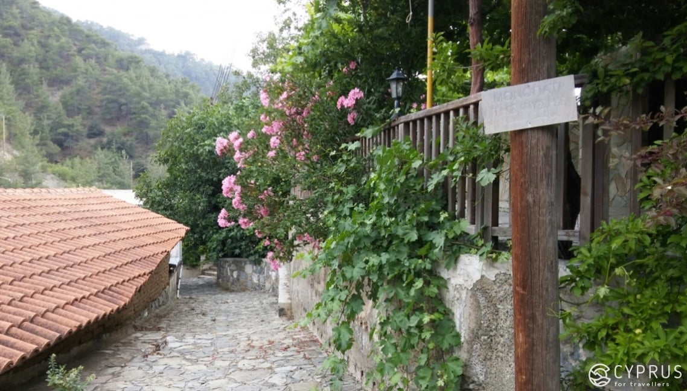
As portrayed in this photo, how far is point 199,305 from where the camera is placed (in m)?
11.9

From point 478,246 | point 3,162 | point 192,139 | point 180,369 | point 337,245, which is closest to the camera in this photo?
point 478,246

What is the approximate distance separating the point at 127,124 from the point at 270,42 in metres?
36.4

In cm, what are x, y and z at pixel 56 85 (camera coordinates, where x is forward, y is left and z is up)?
(5022, 2853, 1089)

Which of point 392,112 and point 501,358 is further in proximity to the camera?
point 392,112

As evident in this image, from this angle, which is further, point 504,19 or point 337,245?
point 504,19

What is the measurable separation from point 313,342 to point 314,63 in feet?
11.5

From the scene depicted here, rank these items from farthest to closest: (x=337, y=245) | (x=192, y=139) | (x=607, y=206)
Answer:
1. (x=192, y=139)
2. (x=337, y=245)
3. (x=607, y=206)

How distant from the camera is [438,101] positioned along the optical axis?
528 cm

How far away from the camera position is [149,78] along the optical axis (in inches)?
2167

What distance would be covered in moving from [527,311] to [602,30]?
69.6 inches

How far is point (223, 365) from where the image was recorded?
5.58m

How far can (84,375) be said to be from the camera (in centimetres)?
516

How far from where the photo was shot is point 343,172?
429 cm

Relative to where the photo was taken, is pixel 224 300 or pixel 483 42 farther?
pixel 224 300

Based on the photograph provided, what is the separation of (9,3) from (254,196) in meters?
63.0

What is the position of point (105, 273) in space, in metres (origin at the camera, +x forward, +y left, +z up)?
(5.95, 2.80, -0.91)

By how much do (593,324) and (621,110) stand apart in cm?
92

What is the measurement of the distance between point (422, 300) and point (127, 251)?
5.67 m

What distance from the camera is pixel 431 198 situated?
124 inches

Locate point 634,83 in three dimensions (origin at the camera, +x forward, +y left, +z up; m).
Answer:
(2.06, -1.18, 0.46)

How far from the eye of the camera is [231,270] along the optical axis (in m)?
15.6

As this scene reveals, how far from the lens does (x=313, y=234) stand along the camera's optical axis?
4652mm
